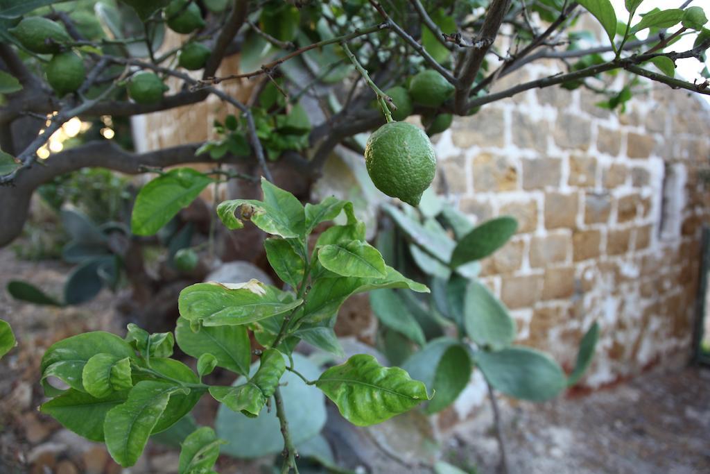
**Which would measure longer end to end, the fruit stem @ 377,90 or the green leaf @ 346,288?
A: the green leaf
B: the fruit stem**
A

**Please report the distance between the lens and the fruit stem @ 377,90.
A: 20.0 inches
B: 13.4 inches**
A

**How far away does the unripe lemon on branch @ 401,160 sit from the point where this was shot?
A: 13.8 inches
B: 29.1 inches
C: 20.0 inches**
C

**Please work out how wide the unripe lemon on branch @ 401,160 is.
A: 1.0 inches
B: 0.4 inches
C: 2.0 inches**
C

